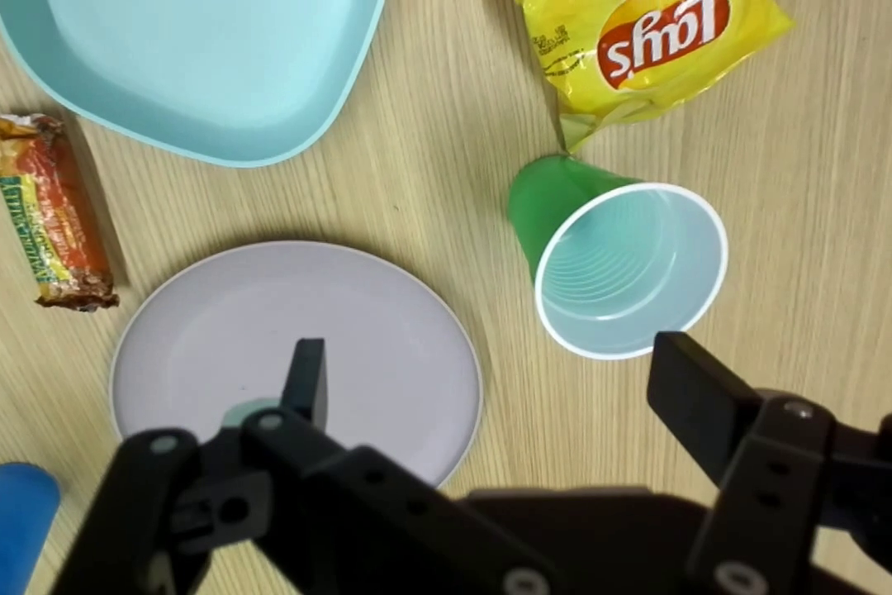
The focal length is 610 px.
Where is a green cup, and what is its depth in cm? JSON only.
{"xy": [621, 236], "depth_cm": 35.8}
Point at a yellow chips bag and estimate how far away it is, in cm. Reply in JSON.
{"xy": [632, 52], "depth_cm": 32.3}
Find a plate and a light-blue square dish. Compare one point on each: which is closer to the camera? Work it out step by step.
Plate: at (276, 292), depth ≈ 40.6 cm
Light-blue square dish: at (217, 77), depth ≈ 34.6 cm
Comparison: 34.6 < 40.6
Answer: light-blue square dish
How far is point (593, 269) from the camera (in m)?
0.37
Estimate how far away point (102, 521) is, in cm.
9.0
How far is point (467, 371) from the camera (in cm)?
44.3
